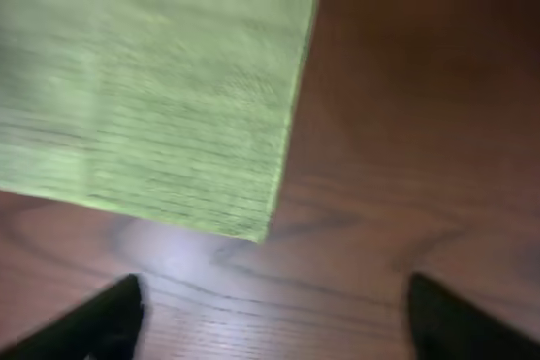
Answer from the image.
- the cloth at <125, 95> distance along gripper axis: 7.1 inches
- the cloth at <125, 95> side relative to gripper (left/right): left
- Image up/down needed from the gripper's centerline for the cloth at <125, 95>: up
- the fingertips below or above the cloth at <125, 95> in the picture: below
